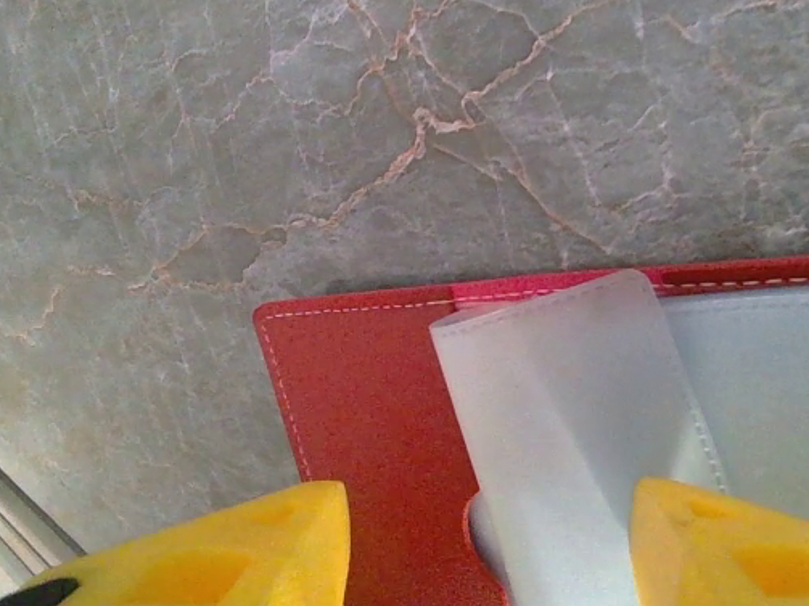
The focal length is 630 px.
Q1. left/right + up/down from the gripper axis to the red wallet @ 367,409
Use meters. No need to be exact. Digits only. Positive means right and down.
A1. (-0.03, 0.02)

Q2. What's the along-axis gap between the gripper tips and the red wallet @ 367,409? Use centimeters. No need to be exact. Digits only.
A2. 5

